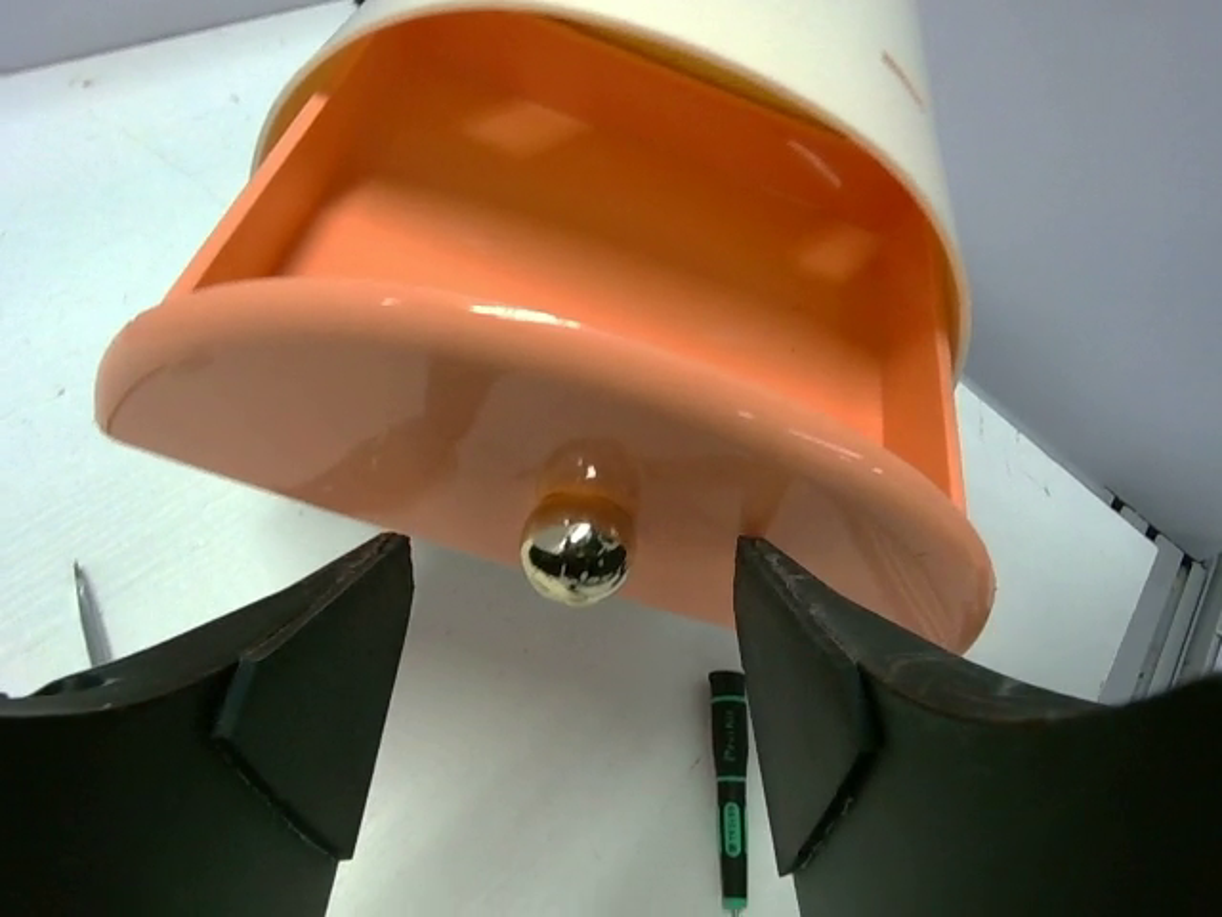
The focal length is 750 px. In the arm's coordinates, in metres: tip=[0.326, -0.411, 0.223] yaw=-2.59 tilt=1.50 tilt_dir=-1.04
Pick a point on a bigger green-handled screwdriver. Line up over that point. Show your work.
Bigger green-handled screwdriver: pixel (728, 686)
Where the gripper would land: (569, 550)
Offset right in the picture ≈ 0.127 m
Offset up in the picture ≈ 0.046 m, after correcting for the viewing angle (in raw pixels, the point is below the landing spot)
Picture right, in the arm's axes = (cos(yaw), sin(yaw)) = (cos(-2.59), sin(-2.59)) = (-0.852, -0.524)
Picture up, in the arm's axes = (-sin(yaw), cos(yaw)) = (0.524, -0.852)
Move = offset right * picture right + offset up * picture up = 0.127 * (-0.852, -0.524) + 0.046 * (0.524, -0.852) = (-0.084, -0.106) m
Target = tip + move = (0.326, -0.411) + (-0.084, -0.106) = (0.242, -0.517) m
Distance to move = sqrt((-0.084)^2 + (-0.106)^2) = 0.135 m
Lined up already (within 0.02 m)? 0.135 >= 0.02, so no
